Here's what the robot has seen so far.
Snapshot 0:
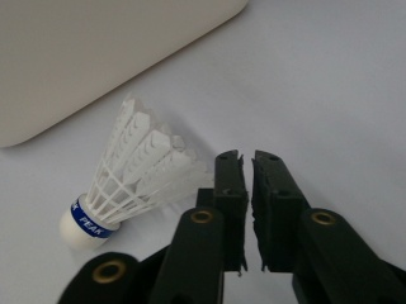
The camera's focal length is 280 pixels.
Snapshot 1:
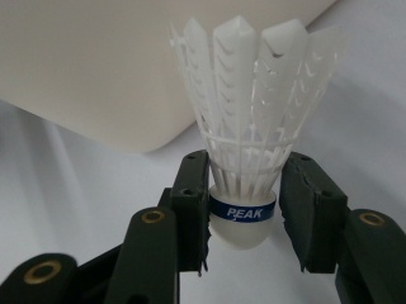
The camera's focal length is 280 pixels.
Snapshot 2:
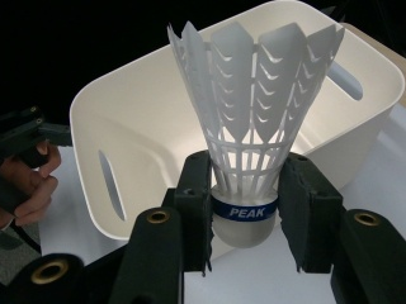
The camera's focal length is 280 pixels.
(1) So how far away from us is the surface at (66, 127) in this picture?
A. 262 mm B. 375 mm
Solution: A. 262 mm
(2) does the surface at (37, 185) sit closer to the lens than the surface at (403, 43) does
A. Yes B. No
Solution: A. Yes
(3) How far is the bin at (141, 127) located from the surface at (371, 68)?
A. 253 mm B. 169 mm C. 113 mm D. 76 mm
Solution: A. 253 mm
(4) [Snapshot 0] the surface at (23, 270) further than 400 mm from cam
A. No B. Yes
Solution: A. No
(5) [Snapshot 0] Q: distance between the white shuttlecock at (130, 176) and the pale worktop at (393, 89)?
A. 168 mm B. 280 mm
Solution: A. 168 mm
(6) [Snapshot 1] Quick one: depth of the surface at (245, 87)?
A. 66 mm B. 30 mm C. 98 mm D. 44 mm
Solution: A. 66 mm
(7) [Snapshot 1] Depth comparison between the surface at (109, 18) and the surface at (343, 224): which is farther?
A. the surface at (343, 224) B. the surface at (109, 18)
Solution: B. the surface at (109, 18)
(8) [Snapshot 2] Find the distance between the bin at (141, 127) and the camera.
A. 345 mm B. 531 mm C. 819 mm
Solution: A. 345 mm
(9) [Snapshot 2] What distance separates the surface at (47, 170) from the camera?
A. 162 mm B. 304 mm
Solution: B. 304 mm
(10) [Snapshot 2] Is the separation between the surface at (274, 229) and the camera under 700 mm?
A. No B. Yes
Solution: B. Yes
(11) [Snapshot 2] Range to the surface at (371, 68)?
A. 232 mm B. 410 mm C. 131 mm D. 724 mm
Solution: A. 232 mm
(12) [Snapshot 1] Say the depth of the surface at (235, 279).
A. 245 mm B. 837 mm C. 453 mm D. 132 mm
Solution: D. 132 mm
